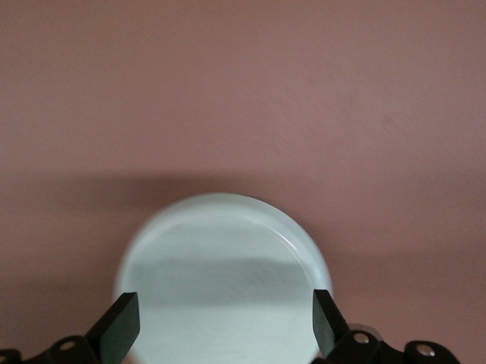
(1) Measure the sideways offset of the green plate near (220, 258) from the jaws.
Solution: left by 0.4 in
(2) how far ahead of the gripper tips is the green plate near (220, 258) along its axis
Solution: about 3.0 in
